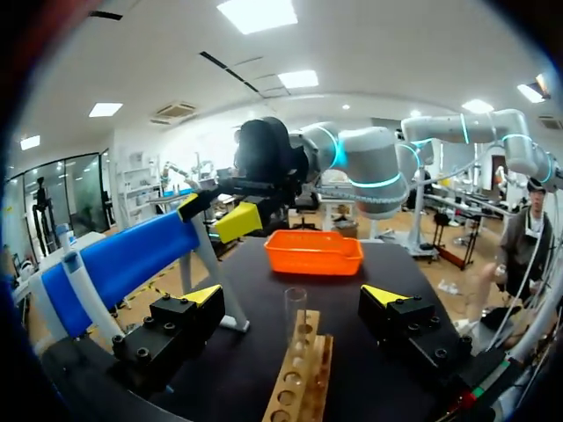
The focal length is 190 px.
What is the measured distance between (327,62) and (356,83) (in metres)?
0.964

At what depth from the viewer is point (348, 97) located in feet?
10.111

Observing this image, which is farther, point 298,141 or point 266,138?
point 298,141

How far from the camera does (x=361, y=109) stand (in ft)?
12.567

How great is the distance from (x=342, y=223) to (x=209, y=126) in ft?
15.355

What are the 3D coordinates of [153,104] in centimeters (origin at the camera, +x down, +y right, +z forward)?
(-216.8, -255.5, 225.9)

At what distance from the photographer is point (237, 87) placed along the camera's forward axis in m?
2.627

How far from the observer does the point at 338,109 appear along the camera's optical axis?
400.7 cm

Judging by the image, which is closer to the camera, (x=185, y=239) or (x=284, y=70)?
(x=185, y=239)

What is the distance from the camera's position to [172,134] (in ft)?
13.922

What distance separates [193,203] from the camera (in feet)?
0.695

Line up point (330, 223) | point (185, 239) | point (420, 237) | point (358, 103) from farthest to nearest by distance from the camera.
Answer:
point (358, 103)
point (420, 237)
point (330, 223)
point (185, 239)

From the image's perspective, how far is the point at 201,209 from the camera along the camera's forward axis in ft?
0.733

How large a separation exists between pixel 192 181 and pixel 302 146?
268.9 cm

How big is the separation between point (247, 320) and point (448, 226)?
434.8cm

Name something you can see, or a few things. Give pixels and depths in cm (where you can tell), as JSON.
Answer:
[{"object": "wooden hole rack", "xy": [299, 378], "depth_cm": 17.3}, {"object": "clear glass test tube", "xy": [294, 323]}]

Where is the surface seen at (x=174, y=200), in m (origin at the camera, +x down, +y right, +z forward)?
(-0.310, -1.863, 2.584)

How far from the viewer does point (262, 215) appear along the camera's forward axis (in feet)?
0.569
